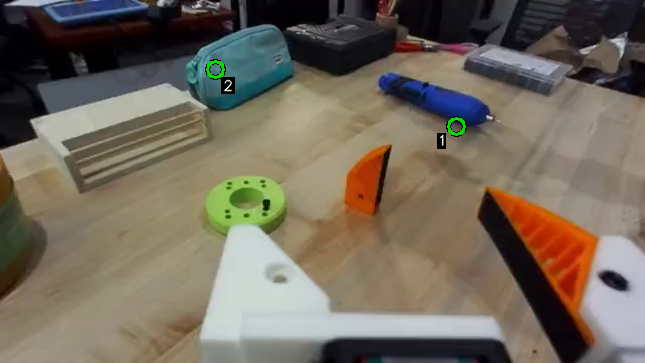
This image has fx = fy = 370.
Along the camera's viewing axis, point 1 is 61 centimetres out.
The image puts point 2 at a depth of 59 centimetres.
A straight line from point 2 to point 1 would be 40 centimetres long.
